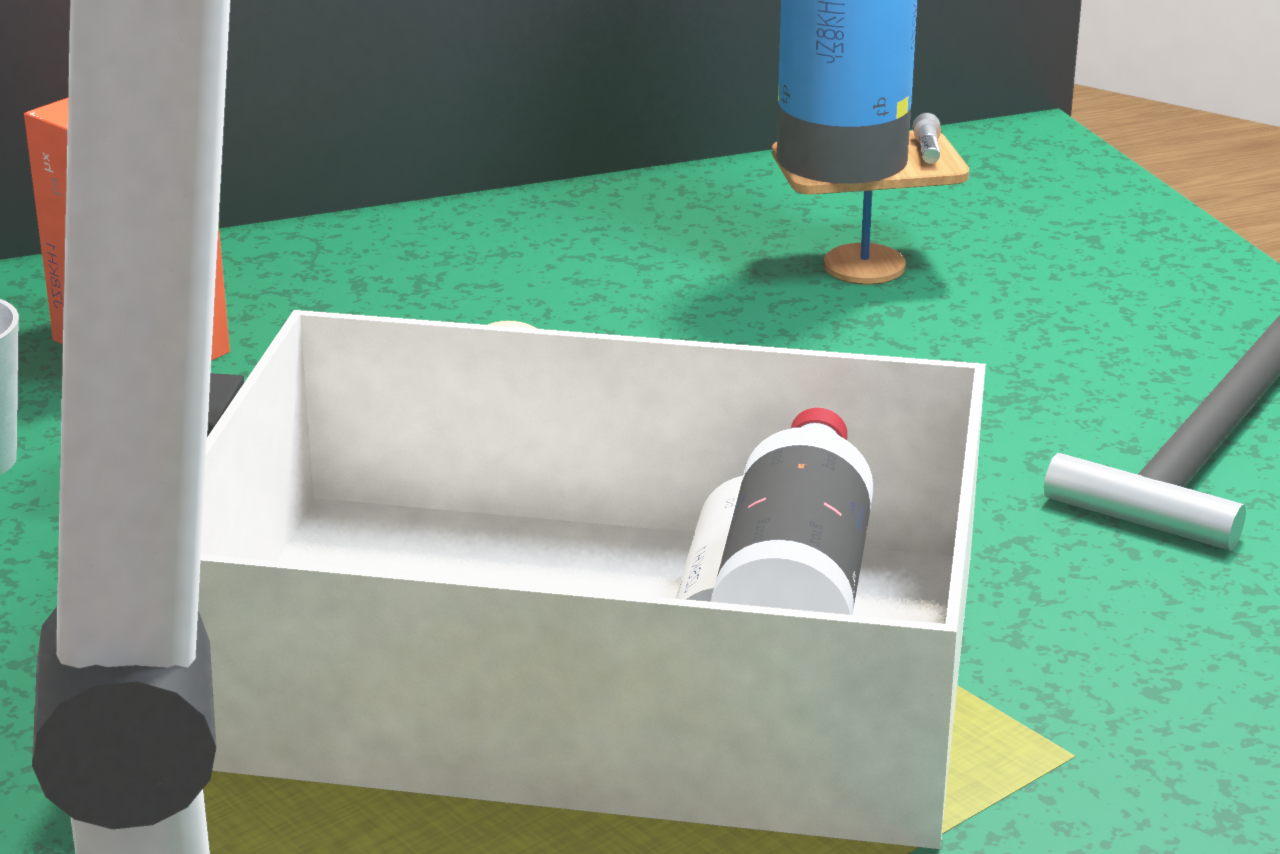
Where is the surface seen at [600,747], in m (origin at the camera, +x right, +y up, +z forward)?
(-0.018, -0.149, 1.134)

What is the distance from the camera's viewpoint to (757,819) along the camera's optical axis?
3.734 feet

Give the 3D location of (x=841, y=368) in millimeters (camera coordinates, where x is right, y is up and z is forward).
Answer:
(108, 31, 1306)

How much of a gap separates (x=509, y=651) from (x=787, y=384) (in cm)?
27.3

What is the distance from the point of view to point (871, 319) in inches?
63.62

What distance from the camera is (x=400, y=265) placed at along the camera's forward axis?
66.53 inches

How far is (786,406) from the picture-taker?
1.32 metres

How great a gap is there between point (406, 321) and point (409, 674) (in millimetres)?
270

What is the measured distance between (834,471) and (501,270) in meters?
0.55

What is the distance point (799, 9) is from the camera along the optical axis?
5.130 feet

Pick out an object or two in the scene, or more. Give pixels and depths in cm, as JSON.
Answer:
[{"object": "hammer", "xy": [1177, 462], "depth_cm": 139.9}, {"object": "bolt", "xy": [928, 136], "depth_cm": 163.8}]

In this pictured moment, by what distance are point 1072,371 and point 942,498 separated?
0.836ft

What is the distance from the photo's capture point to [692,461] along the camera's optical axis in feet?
4.42

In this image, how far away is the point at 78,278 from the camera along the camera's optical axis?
806 millimetres

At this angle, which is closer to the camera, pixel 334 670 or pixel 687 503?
pixel 334 670

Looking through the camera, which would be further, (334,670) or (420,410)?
(420,410)

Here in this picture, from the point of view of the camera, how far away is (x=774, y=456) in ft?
3.93

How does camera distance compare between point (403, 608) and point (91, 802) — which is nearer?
point (91, 802)
